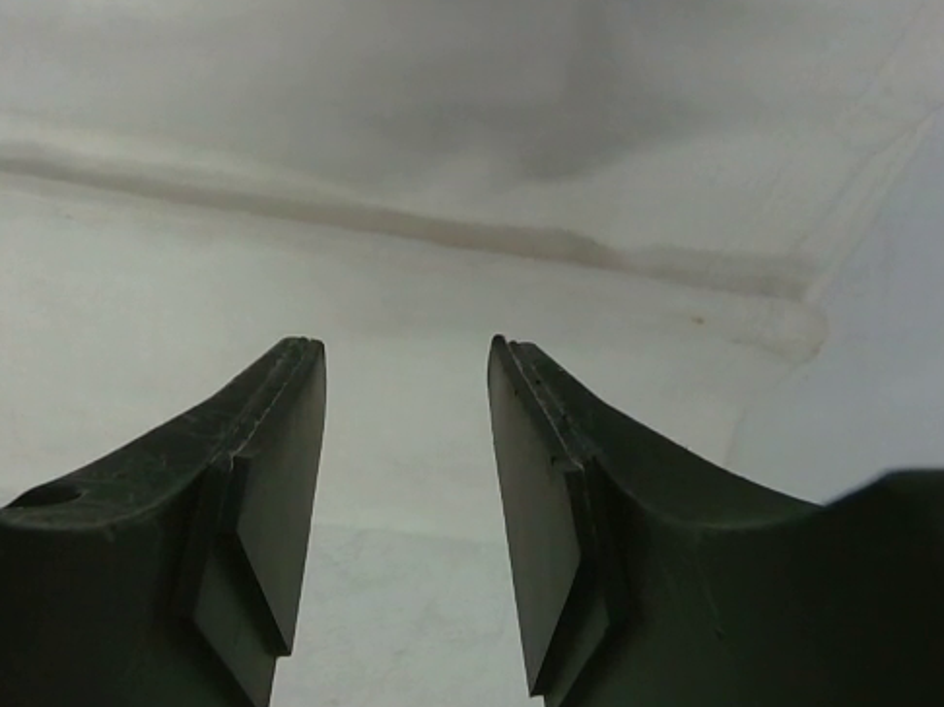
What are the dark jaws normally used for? They are normally used for gripping and holding objects.
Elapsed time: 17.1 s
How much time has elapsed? The elapsed time is 17.1 s.
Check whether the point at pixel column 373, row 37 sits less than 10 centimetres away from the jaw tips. Yes.
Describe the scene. Two dark gripper jaws reach up from the bottom of the view, open with nothing held between them. Behind them is a pale, off-white surface with a shadowed crease running across it. A smooth, pale bluish-grey area lies at the right.
